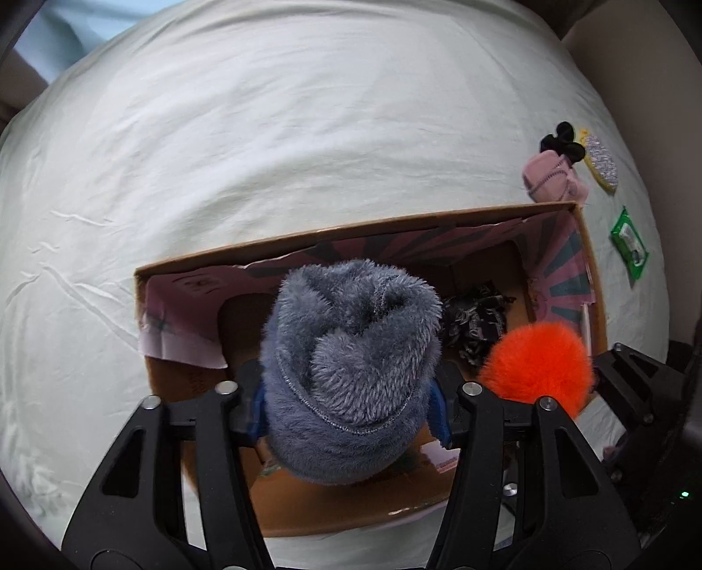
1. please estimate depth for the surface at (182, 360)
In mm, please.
Depth: 131 mm.
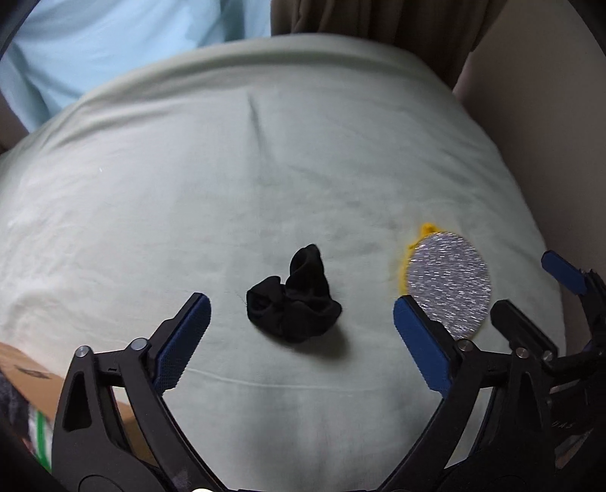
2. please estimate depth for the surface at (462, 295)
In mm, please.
Depth: 168 mm.
